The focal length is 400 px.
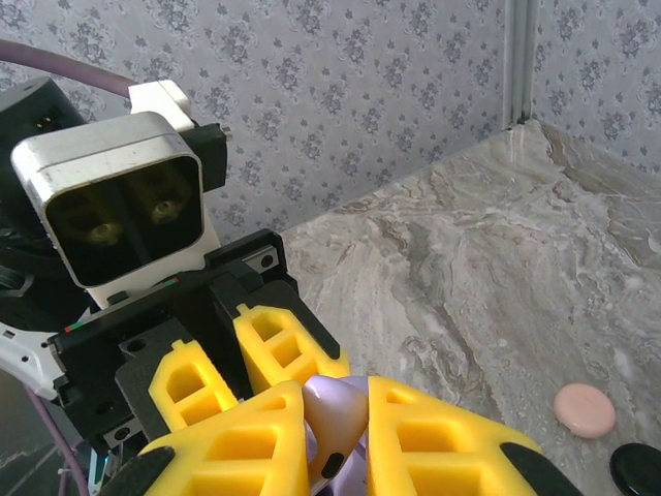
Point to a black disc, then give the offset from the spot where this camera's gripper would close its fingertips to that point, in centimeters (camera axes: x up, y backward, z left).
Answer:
(635,470), offset (-14.7, -23.6, -24.9)

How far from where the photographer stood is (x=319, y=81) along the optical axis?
64.4 cm

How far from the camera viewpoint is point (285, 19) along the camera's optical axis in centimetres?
57.4

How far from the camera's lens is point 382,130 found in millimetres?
738

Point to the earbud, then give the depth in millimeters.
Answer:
[341, 414], 85 millimeters

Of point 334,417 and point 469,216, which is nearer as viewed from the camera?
point 334,417

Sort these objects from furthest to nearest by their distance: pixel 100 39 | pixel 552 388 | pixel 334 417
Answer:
pixel 100 39 → pixel 552 388 → pixel 334 417

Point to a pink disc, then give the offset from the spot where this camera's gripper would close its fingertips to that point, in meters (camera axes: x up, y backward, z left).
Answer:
(586, 410), offset (-0.115, -0.277, -0.235)

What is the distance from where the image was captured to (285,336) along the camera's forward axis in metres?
0.139

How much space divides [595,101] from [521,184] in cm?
18.1

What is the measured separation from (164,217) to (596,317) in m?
0.487

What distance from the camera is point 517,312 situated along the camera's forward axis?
1.579 ft

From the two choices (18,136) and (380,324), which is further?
(380,324)

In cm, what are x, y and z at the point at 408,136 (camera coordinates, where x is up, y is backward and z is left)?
(21.2, -76.5, -14.5)

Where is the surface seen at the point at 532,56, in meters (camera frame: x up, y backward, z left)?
(0.346, -0.719, -0.361)

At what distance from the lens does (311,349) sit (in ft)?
0.449

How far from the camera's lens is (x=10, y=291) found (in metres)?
0.220

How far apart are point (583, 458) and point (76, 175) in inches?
17.44

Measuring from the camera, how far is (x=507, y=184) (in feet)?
2.120

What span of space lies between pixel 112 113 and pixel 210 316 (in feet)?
1.722
